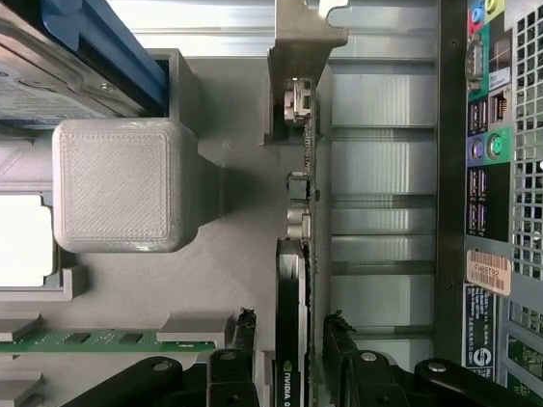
Query: Camera distance of the gpu seen at 294,264 in centimetres?
Result: 14.7 centimeters
Query: Camera distance of the surface at 370,155 in centimetres?
Result: 22.5 centimeters
Query: Camera distance of the surface at 186,199 in centimetres?
Result: 8.2 centimeters
Query: Camera distance of the surface at 391,393 in centimetres?
Result: 8.3 centimeters
